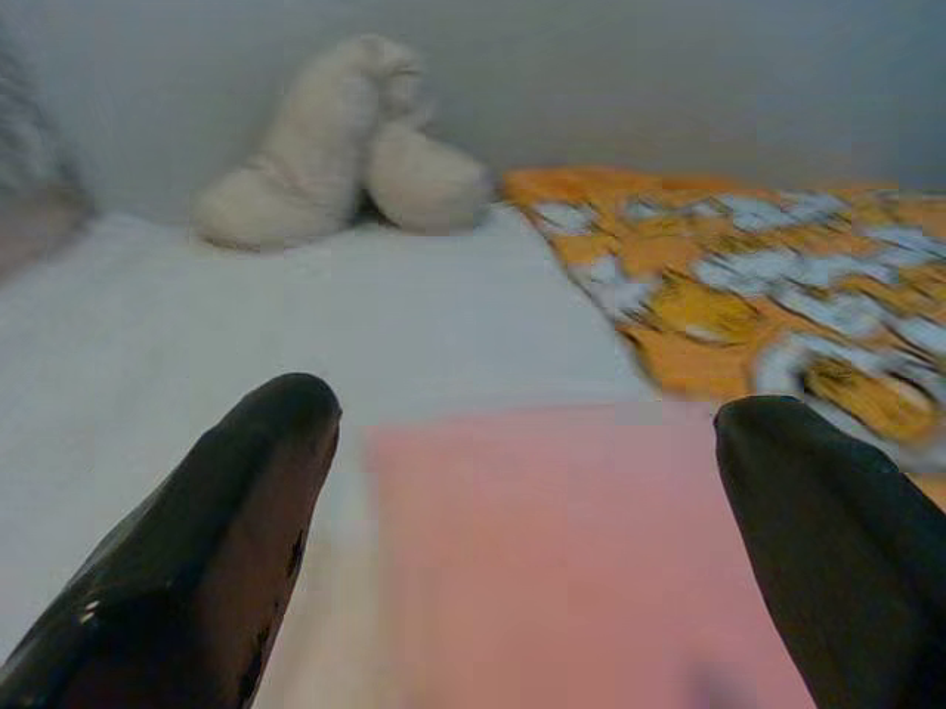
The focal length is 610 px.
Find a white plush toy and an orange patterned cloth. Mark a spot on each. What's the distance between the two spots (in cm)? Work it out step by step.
White plush toy: at (343, 136), depth ≈ 87.6 cm
Orange patterned cloth: at (741, 291), depth ≈ 67.8 cm
Gap in the image plane ≈ 54.7 cm
Depth gap = 87.6 − 67.8 = 19.8 cm
Distance = √(gap in the image plane² + depth gap²) = √(54.7² + 19.8²) = 58.2 cm
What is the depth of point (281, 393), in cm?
9.2
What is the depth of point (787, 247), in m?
0.81
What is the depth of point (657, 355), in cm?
56.2
